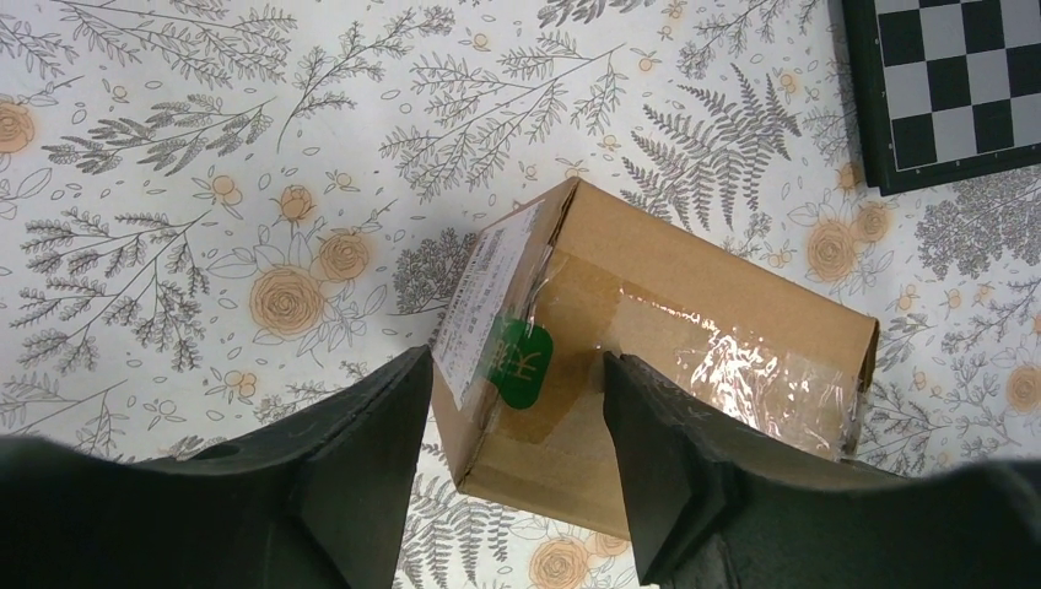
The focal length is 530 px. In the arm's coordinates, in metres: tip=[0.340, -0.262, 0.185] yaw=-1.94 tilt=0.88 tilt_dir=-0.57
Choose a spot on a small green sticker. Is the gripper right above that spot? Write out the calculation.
Small green sticker: at (518, 352)
Where the gripper would land: (515, 366)
Error right in the picture ≈ 0.000 m
Error up in the picture ≈ 0.004 m
Picture right, in the arm's axes = (cos(yaw), sin(yaw)) = (cos(-1.94), sin(-1.94)) = (-0.361, -0.933)
Picture up, in the arm's axes = (-sin(yaw), cos(yaw)) = (0.933, -0.361)
Move = error right × picture right + error up × picture up = 0.000 × (-0.361, -0.933) + 0.004 × (0.933, -0.361) = (0.004, -0.001) m
Target = tip + move = (0.340, -0.262) + (0.004, -0.001) = (0.344, -0.263) m
Distance to move = √(0.004² + (-0.001)²) = 0.004 m
Lined up (within 0.02 m)? 0.004 < 0.02, so yes
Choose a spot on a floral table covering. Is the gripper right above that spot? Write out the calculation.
Floral table covering: at (265, 153)
Where the gripper would land: (515, 366)
Error right in the picture ≈ -0.104 m
Error up in the picture ≈ 0.098 m
Picture right, in the arm's axes = (cos(yaw), sin(yaw)) = (cos(-1.94), sin(-1.94)) = (-0.361, -0.933)
Picture up, in the arm's axes = (-sin(yaw), cos(yaw)) = (0.933, -0.361)
Move = error right × picture right + error up × picture up = -0.104 × (-0.361, -0.933) + 0.098 × (0.933, -0.361) = (0.129, 0.062) m
Target = tip + move = (0.340, -0.262) + (0.129, 0.062) = (0.469, -0.200) m
Distance to move = √(0.129² + 0.062²) = 0.143 m
Lined up (within 0.02 m)? 0.143 ≥ 0.02, so no
